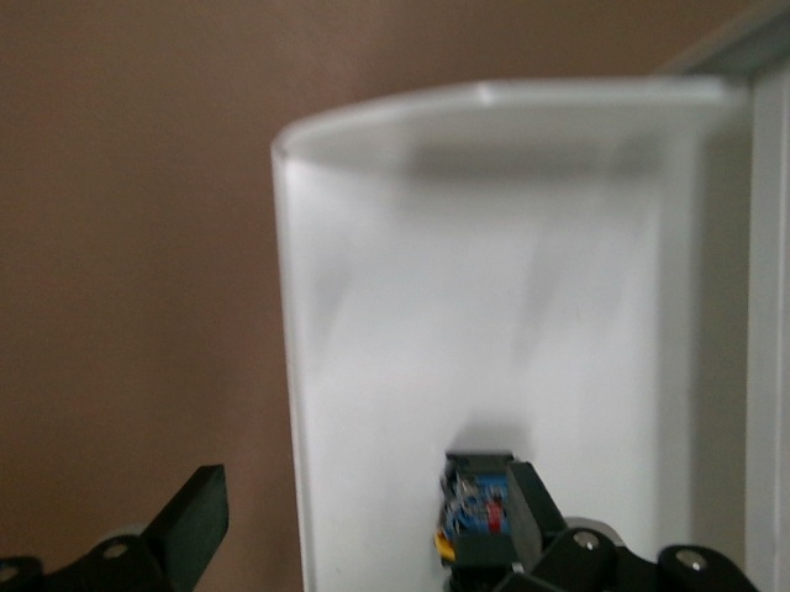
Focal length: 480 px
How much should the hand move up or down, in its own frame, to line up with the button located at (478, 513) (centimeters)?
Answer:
You'd move 4.5 cm down.
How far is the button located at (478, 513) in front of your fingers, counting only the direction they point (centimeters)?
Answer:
4.8 cm in the pointing direction.
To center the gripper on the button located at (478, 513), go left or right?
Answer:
From what I can see, right.
